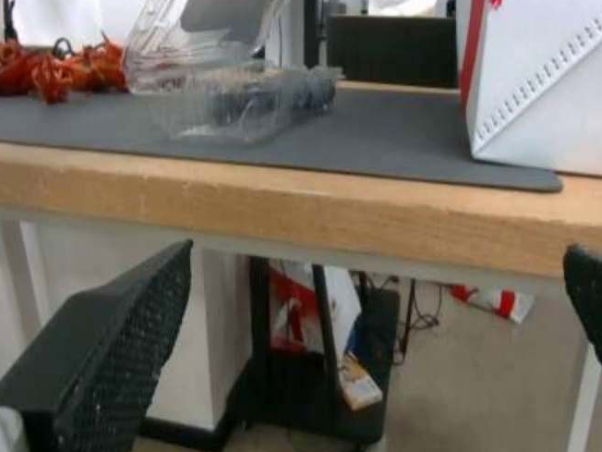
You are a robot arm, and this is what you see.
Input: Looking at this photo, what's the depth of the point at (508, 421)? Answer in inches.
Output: 49.8 in or so.
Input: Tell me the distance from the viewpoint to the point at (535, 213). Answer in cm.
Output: Depth: 19.0 cm.
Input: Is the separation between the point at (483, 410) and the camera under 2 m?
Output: Yes
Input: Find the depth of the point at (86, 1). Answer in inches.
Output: The point at (86, 1) sits about 38.4 in away.
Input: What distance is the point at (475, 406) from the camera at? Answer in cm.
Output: The point at (475, 406) sits about 131.6 cm away.
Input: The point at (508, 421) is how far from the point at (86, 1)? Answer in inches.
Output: That's roughly 53.1 in.
